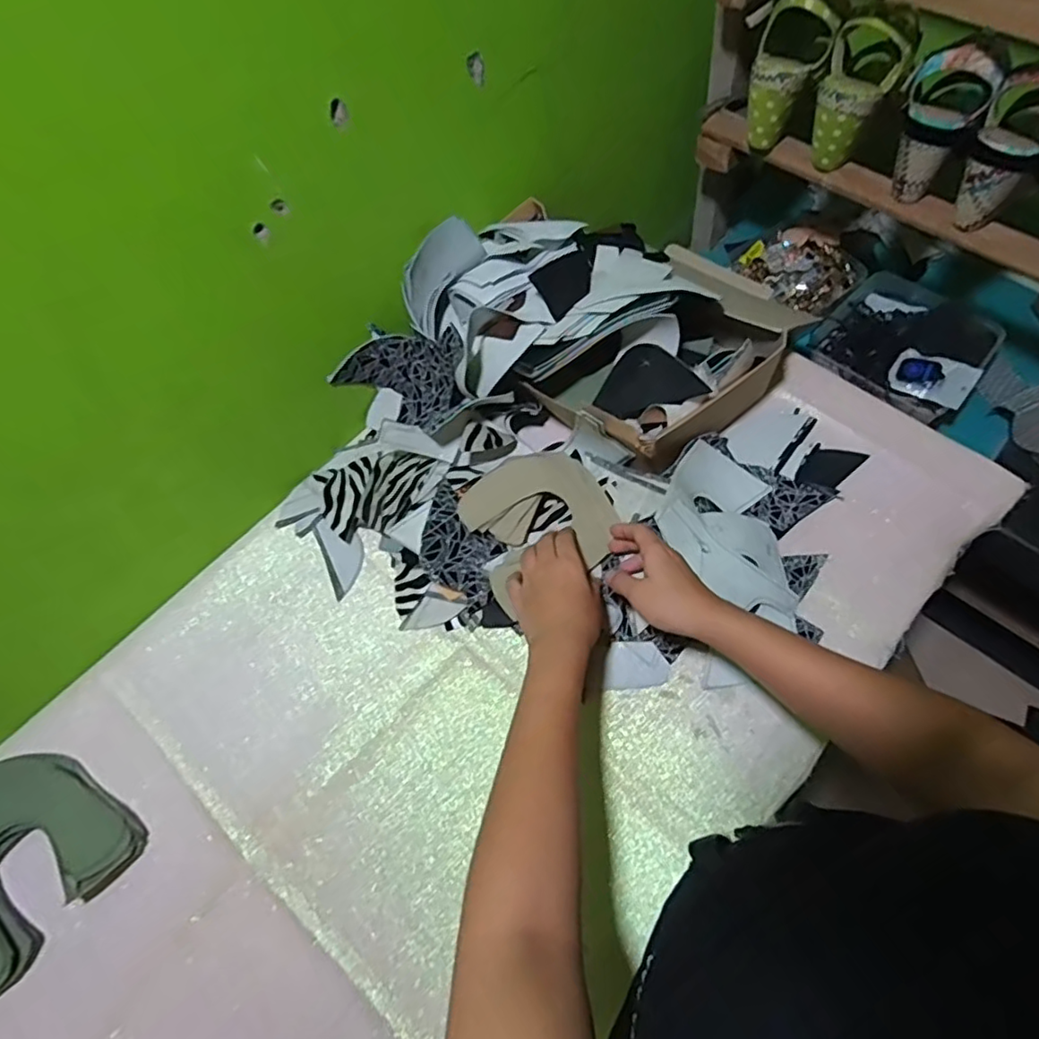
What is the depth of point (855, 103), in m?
0.626
